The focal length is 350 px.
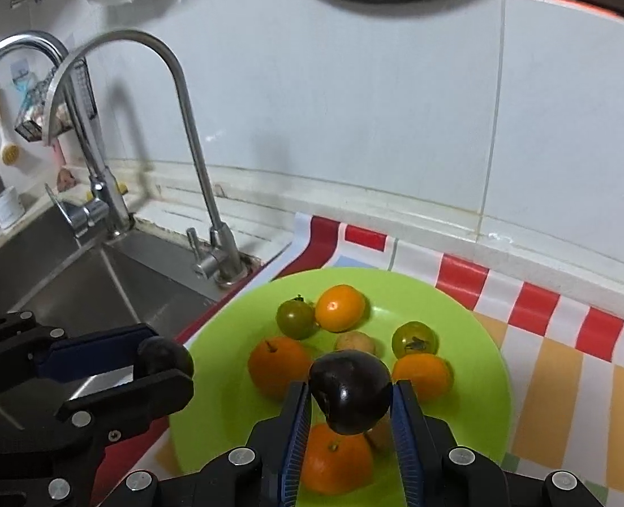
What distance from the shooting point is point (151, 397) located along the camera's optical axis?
111 millimetres

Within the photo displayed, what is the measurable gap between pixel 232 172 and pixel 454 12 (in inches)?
12.09

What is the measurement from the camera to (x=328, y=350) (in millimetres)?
242

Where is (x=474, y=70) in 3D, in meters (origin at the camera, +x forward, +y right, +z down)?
(0.206, 0.111, -0.136)

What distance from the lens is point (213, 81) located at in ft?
1.159

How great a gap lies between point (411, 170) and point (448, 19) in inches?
5.28

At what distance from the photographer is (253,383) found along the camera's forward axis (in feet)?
0.686

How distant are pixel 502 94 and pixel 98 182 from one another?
0.510m

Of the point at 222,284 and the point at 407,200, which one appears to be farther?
the point at 222,284

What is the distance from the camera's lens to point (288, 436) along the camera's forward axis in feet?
0.273

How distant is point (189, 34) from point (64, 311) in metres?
0.368

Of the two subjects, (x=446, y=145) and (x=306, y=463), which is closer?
(x=306, y=463)

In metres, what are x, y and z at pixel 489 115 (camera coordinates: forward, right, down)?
(0.218, 0.125, -0.106)

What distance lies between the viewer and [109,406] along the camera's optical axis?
96 mm

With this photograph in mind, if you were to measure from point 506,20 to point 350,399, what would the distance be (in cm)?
24.7

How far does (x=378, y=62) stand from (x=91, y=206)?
0.433 metres

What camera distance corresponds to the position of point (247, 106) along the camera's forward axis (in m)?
0.347

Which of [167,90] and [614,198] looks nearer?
[614,198]

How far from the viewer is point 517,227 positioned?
0.819 feet

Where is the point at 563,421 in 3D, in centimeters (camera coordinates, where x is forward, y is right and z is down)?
(16.6, 16.5, 10.8)

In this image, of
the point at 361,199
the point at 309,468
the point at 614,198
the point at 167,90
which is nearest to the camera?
the point at 309,468

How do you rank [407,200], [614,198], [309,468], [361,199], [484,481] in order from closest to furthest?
[484,481] < [309,468] < [614,198] < [407,200] < [361,199]

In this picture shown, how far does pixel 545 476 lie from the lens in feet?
0.460
